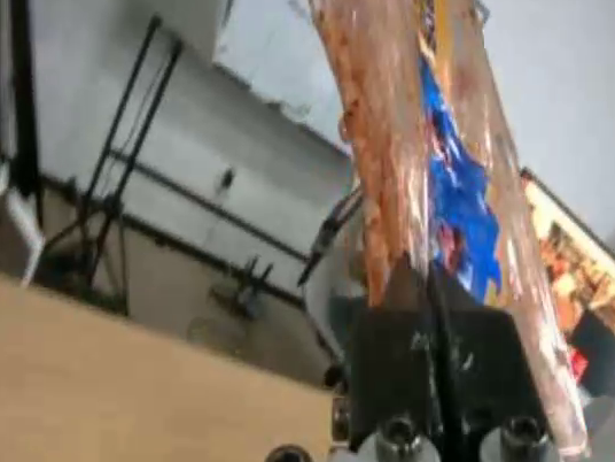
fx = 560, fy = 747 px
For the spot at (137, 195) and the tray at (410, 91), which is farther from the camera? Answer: The spot at (137, 195) lies farther out.
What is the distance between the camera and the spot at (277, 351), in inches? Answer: About 120.5 inches.
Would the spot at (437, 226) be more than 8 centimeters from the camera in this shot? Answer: yes
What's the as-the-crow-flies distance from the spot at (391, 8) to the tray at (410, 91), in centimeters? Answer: ~1.8 centimeters
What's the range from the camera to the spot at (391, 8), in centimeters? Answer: Roughly 15.5 centimeters.
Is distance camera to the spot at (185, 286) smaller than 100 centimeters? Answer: no
